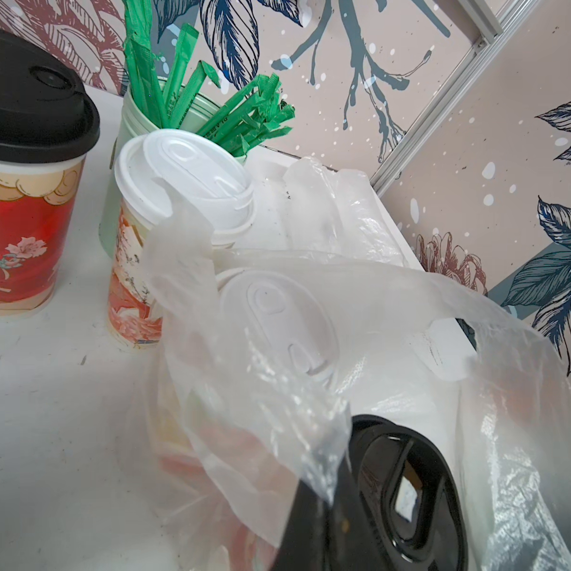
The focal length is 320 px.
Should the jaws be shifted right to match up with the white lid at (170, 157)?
Nope
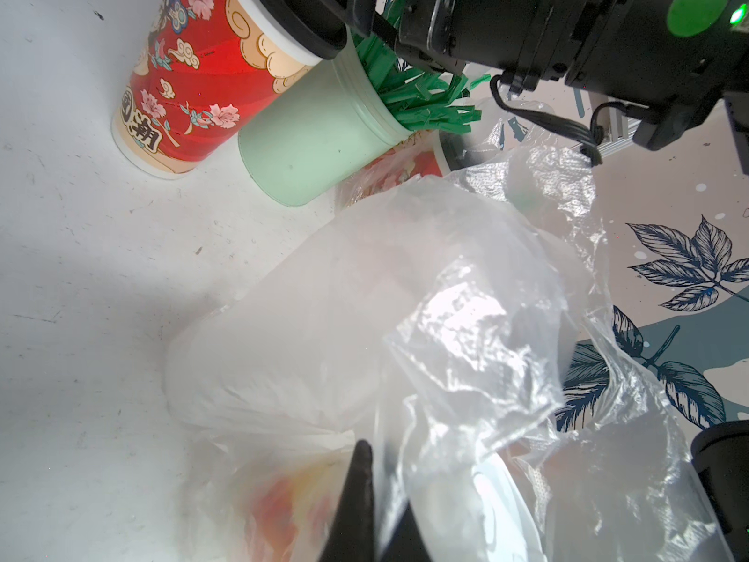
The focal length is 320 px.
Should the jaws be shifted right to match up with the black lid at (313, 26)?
Nope
